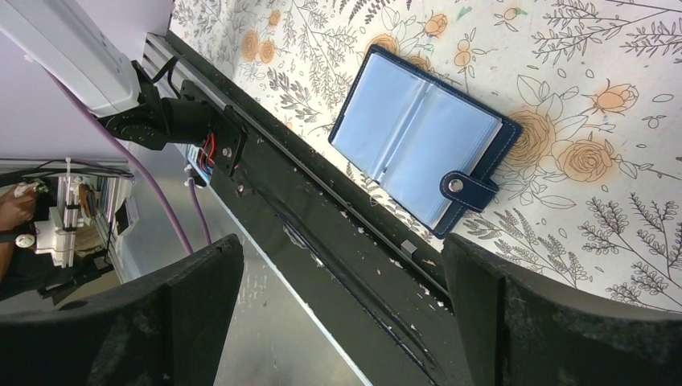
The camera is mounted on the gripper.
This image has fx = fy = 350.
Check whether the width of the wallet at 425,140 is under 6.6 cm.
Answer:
no
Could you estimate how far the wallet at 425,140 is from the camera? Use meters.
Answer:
It's 0.278 m away.
